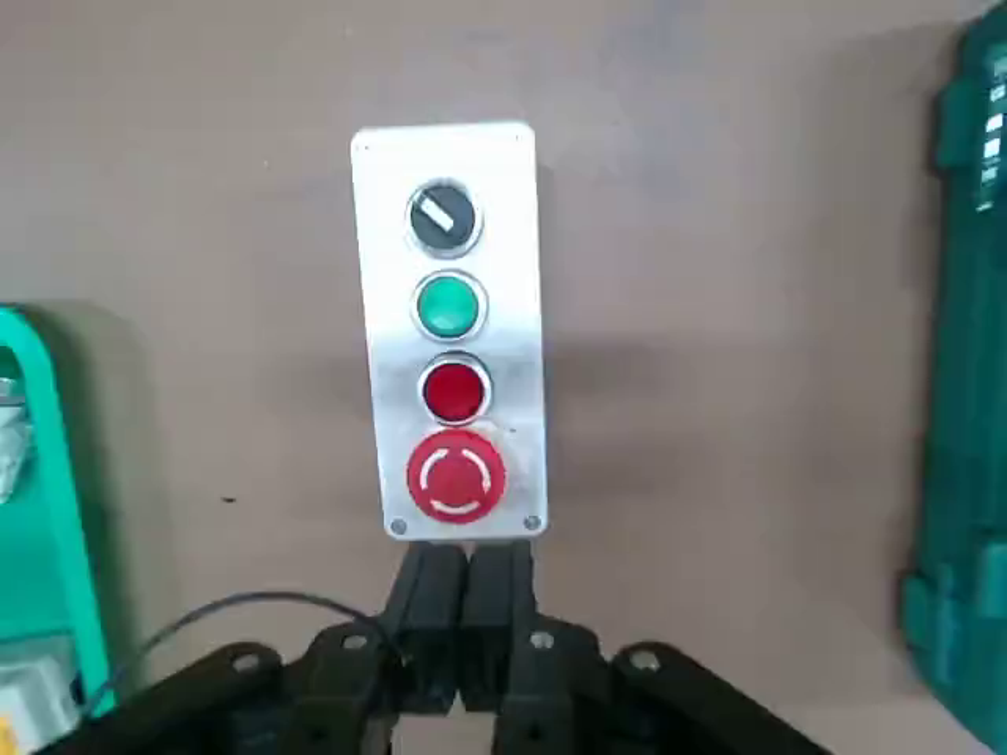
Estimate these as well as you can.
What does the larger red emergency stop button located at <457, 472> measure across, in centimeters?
3.8 centimeters
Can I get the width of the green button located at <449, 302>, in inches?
0.9 inches
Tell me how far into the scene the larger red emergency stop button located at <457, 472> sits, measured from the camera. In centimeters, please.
23.6 centimeters
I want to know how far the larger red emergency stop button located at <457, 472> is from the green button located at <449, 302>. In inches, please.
2.6 inches
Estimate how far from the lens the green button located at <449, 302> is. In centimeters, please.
23.3 centimeters
